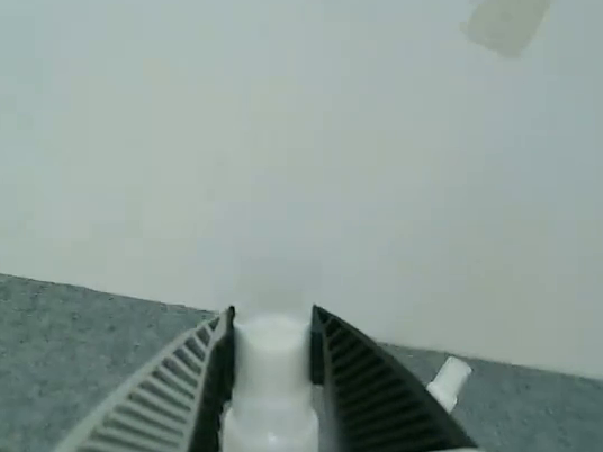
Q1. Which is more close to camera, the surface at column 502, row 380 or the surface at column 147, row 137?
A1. the surface at column 147, row 137

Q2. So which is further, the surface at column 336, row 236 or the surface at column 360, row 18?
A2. the surface at column 336, row 236

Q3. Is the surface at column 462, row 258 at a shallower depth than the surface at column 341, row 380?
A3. no

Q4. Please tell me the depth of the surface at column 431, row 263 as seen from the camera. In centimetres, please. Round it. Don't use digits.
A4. fifty-eight centimetres

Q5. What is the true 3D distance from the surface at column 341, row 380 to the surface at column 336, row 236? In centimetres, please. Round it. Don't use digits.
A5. forty-six centimetres

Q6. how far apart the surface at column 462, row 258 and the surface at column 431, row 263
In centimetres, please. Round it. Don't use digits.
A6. four centimetres

